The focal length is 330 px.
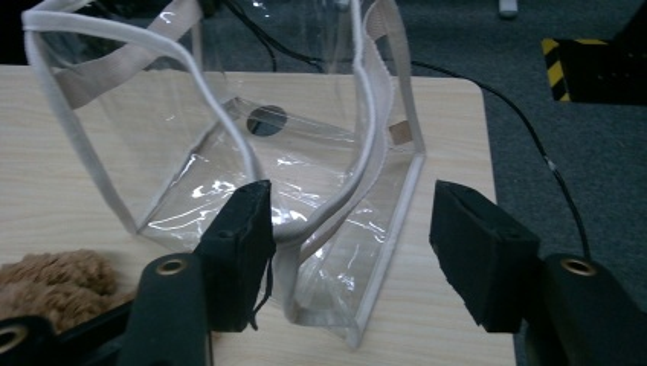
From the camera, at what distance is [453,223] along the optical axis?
86mm

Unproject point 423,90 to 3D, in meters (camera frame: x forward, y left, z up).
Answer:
(0.400, -0.121, 0.111)

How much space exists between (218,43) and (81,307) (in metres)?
1.576

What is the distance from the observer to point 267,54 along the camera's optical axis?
4.950ft

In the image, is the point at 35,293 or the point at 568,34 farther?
the point at 568,34

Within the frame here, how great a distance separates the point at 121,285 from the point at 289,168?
0.196m

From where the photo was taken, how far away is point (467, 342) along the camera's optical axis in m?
0.257

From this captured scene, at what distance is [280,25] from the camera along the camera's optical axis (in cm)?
161.8

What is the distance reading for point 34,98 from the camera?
46.8 centimetres

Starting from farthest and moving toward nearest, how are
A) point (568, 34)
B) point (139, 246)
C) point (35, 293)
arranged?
point (568, 34) → point (139, 246) → point (35, 293)

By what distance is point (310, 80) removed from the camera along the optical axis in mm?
430

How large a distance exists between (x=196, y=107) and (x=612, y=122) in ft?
4.334

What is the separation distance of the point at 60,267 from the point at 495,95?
4.354 feet

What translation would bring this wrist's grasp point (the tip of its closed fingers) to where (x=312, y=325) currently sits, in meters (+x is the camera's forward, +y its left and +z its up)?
(0.158, 0.018, -0.110)

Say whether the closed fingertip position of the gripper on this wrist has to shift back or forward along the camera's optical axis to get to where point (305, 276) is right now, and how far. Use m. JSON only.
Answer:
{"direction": "forward", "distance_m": 0.184}

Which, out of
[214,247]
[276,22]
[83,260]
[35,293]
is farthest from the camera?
[276,22]

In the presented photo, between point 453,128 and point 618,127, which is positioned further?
point 618,127

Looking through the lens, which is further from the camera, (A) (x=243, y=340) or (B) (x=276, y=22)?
(B) (x=276, y=22)

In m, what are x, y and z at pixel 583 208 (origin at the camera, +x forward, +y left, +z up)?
(0.956, -0.757, -0.074)

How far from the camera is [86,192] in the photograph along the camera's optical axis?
0.371 m

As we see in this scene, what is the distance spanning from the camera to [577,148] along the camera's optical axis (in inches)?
41.75

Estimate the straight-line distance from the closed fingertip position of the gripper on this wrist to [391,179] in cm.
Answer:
23.5

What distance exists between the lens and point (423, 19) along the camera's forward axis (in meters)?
1.495

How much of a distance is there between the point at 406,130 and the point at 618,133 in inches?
44.43

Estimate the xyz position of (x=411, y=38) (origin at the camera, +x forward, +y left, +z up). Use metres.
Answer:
(1.434, -0.383, 0.624)

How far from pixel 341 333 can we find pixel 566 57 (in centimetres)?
148.4

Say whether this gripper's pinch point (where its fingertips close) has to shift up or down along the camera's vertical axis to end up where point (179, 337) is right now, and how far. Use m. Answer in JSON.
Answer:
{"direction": "down", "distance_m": 0.017}
